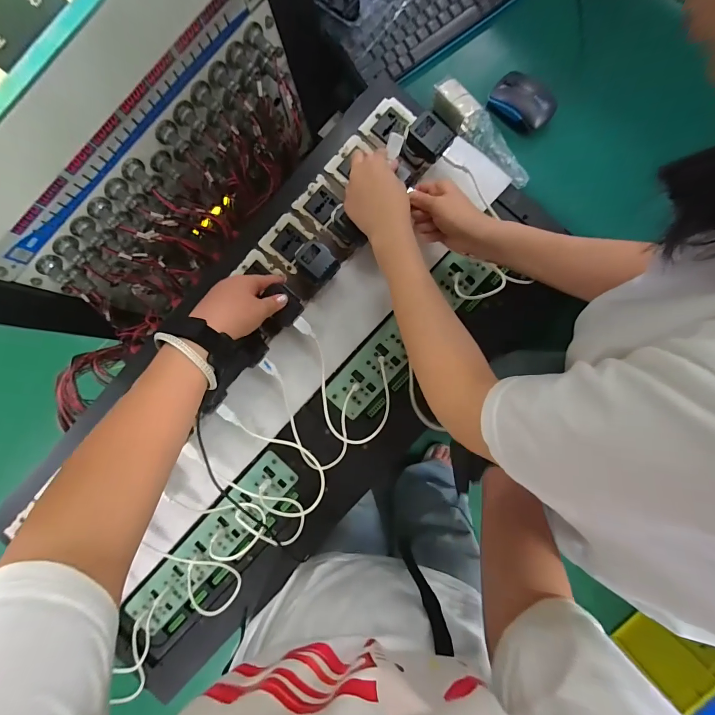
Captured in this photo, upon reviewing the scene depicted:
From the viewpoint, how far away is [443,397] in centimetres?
33.3

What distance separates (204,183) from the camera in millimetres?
527

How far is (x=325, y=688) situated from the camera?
0.791 ft

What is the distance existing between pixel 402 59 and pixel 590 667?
71.6cm

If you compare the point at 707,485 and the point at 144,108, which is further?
the point at 144,108

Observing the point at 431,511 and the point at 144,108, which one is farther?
the point at 431,511

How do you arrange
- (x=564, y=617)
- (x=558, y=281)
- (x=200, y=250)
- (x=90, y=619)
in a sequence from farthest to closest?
(x=200, y=250) → (x=558, y=281) → (x=564, y=617) → (x=90, y=619)

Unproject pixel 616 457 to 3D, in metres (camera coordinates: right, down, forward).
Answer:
(0.106, 0.041, 0.147)

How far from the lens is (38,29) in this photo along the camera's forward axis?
0.901 ft

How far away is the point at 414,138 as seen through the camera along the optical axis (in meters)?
0.441

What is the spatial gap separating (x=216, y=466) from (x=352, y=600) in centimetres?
24.2

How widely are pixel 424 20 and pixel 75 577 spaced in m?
0.753

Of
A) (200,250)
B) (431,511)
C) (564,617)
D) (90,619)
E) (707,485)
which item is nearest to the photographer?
(707,485)

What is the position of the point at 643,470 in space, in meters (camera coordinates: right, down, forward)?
(0.109, 0.043, 0.136)

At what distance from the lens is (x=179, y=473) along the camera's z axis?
51.2 cm

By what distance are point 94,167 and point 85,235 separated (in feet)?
0.295

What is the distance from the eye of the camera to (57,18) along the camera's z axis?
0.278 m

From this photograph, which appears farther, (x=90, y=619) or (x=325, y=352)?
(x=325, y=352)

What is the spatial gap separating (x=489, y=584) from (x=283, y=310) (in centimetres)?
38.6

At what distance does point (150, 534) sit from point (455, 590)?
445 mm

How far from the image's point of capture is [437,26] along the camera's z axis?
526 millimetres

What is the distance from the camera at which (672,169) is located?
0.275 m

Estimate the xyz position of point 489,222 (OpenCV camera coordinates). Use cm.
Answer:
(14.1, -14.3, 37.9)
